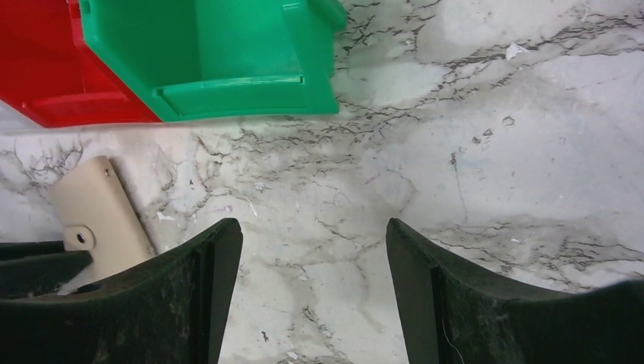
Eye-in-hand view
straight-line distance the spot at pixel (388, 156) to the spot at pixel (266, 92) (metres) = 0.084
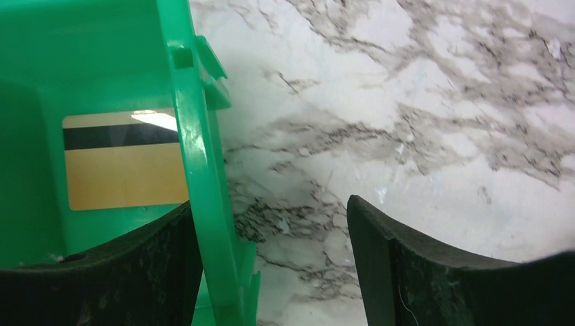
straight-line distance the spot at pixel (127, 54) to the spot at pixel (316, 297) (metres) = 0.172
